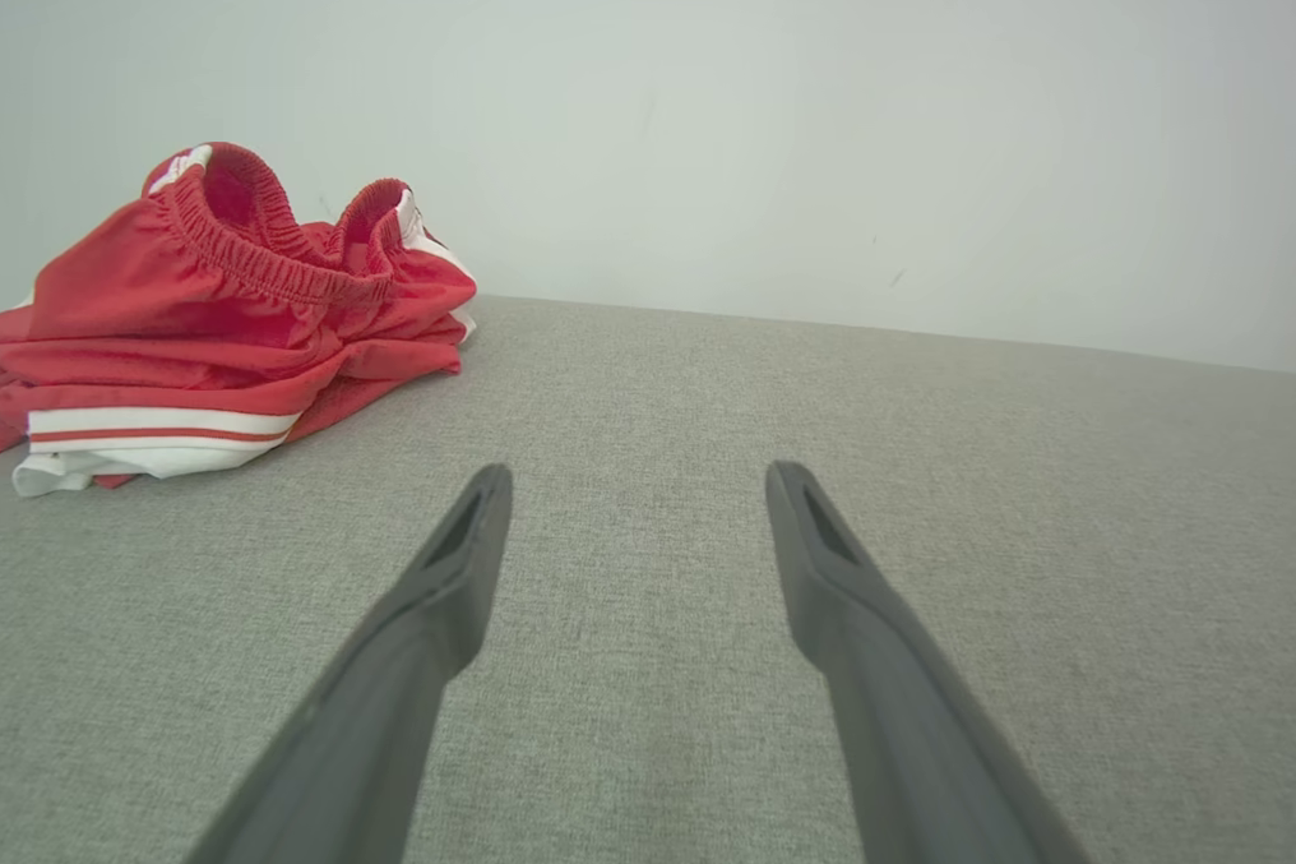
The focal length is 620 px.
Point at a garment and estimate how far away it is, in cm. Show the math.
Location: (220, 324)
Edge pixels: (145, 187), (259, 455)
Apparent size = sqrt((259 - 145)**2 + (455 - 187)**2) = 291 px
True size ~ 11.8 cm
Depth = focal length * true size / apparent size = 620 * 11.8 / 291 = 25.1 cm
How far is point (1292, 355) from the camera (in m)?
0.648
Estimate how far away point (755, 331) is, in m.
0.449
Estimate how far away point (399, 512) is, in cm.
26.0
